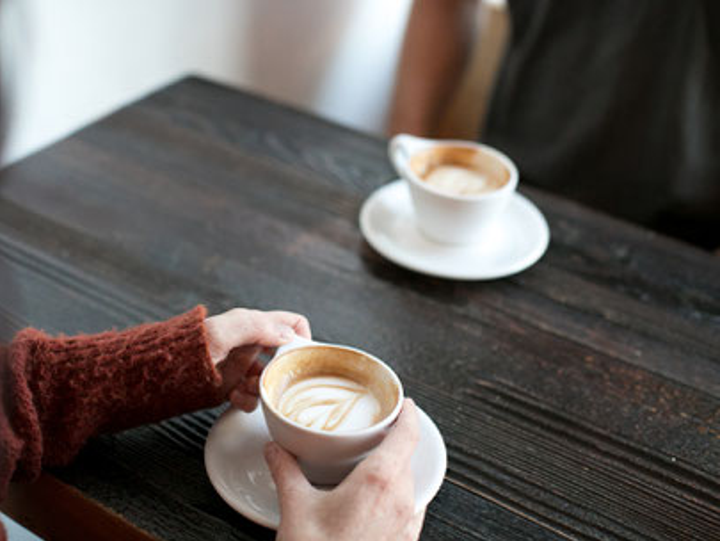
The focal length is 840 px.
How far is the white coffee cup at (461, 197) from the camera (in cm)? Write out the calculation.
Edge pixels: (396, 171), (518, 172)
Real size ≈ 15.2 cm
Size in the image = √((518 − 396)² + (172 − 171)²) = 122 px
Depth = focal length × real size ÷ size in the image = 840 × 15.2 ÷ 122 = 104.7 cm
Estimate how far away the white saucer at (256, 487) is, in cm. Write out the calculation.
Edge pixels: (204, 463), (447, 464)
Real size ≈ 20.2 cm
Size in the image = √((447 − 204)² + (464 − 463)²) = 243 px
Depth = focal length × real size ÷ size in the image = 840 × 20.2 ÷ 243 = 69.8 cm
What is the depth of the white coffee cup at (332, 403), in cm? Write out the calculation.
Edge pixels: (277, 349), (374, 448)
Real size ≈ 11.1 cm
Size in the image = √((374 − 277)² + (448 − 349)²) = 139 px
Depth = focal length × real size ÷ size in the image = 840 × 11.1 ÷ 139 = 67.1 cm
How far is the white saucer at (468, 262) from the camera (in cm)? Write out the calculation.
Edge pixels: (358, 222), (549, 243)
Real size ≈ 23.9 cm
Size in the image = √((549 − 358)² + (243 − 222)²) = 192 px
Depth = focal length × real size ÷ size in the image = 840 × 23.9 ÷ 192 = 104.6 cm
